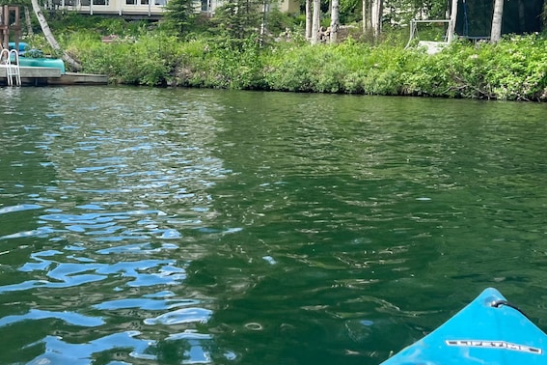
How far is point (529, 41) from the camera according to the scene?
89.8ft

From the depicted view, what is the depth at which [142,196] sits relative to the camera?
8.83 meters

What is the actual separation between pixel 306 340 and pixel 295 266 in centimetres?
154

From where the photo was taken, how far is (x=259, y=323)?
16.8 ft

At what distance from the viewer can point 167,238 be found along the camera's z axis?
7.06 meters

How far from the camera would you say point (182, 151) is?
1238 centimetres

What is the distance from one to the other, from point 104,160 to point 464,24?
25.4 m

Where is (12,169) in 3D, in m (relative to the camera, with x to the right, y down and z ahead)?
(-3.95, -0.19, 10.25)

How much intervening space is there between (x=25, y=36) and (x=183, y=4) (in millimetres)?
8748

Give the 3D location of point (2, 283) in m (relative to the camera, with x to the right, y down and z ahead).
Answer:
(-2.21, 0.82, 5.62)

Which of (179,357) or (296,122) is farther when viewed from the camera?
(296,122)

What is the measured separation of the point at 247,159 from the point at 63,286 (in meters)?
6.28

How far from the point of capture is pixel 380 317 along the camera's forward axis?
5340mm

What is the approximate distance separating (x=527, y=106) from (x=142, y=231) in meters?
18.7

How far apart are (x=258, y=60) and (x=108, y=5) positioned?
76.7 ft

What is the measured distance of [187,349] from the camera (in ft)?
15.3

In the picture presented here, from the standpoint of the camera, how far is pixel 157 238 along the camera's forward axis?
23.1 feet

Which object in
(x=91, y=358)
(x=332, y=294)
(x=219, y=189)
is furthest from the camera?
(x=219, y=189)

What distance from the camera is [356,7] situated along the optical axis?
45260mm

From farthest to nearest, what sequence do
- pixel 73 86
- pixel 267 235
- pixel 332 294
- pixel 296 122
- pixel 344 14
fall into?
pixel 344 14 > pixel 73 86 > pixel 296 122 > pixel 267 235 > pixel 332 294

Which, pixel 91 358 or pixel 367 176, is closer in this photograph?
pixel 91 358

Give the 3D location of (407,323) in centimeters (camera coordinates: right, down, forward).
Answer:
(95, 100, 522)

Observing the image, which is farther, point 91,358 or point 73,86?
point 73,86
